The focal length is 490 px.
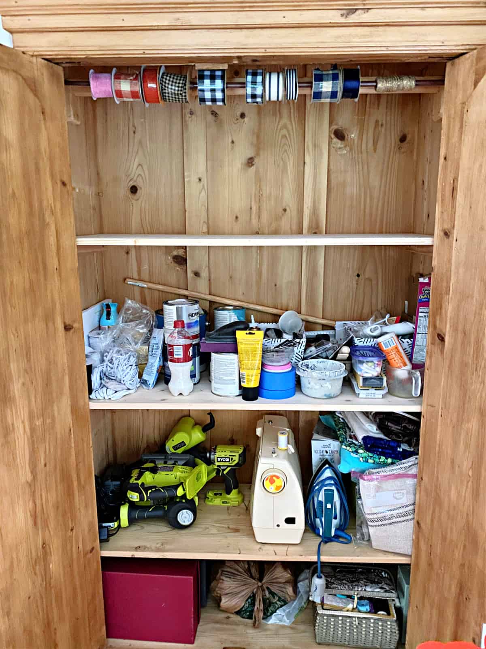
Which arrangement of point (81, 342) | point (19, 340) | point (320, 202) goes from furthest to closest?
1. point (320, 202)
2. point (81, 342)
3. point (19, 340)

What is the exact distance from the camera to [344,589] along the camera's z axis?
5.24ft

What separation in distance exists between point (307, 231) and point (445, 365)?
2.16ft

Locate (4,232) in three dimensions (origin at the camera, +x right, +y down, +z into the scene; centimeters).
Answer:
(-51, -20, 105)

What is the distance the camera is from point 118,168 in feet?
5.52

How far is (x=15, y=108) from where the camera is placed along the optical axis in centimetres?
108

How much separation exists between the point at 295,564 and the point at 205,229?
127cm

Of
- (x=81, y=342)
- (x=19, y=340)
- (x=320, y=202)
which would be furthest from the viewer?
(x=320, y=202)

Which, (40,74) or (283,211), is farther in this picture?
(283,211)

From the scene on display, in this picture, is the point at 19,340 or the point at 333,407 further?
the point at 333,407

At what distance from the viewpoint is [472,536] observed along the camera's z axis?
1169 millimetres

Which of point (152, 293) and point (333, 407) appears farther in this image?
point (152, 293)

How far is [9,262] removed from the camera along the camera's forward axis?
3.50ft

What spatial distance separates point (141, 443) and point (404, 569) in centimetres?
102

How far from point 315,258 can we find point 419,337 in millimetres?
453

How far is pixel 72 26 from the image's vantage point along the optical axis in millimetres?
1126

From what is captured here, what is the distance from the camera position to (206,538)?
5.25ft

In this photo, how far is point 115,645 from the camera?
5.29 feet

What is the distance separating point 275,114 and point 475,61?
0.66m

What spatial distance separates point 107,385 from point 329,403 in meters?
0.66

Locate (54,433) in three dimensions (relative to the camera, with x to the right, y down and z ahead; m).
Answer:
(-0.48, 0.28, 1.26)

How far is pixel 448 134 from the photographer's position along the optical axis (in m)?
1.21

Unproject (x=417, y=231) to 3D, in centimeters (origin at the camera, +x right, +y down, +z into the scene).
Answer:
(58, -31, 163)
